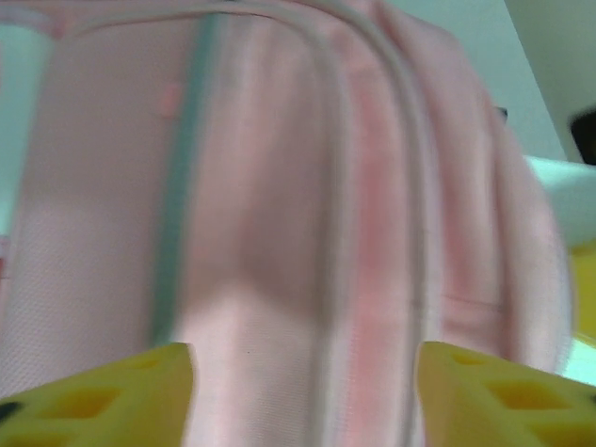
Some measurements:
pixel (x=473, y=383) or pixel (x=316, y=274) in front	pixel (x=473, y=383)
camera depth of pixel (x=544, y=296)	12.9 centimetres
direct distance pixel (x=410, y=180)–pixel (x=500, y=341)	6.4 centimetres
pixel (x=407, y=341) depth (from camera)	12.0 centimetres
